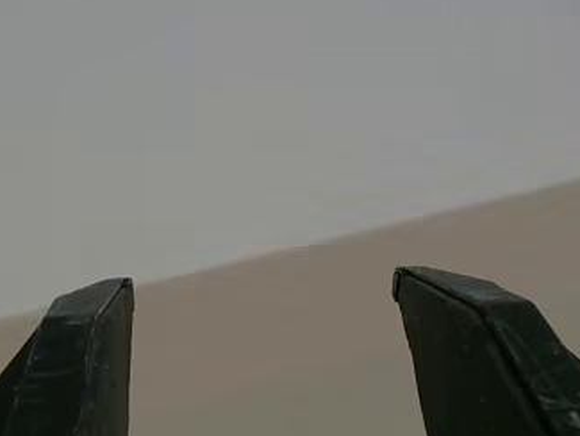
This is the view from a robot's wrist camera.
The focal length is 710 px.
Operator: What's the z-distance of the surface at column 511, row 404 from the camera in cm?
Robot: ~7.2 centimeters
Operator: Need to know if the surface at column 166, row 147 is further from the camera than the surface at column 9, row 422. Yes or no?
Robot: yes
Operator: Distance, the surface at column 511, row 404 to the surface at column 166, row 147 in cm?
Robot: ~52.2 centimeters
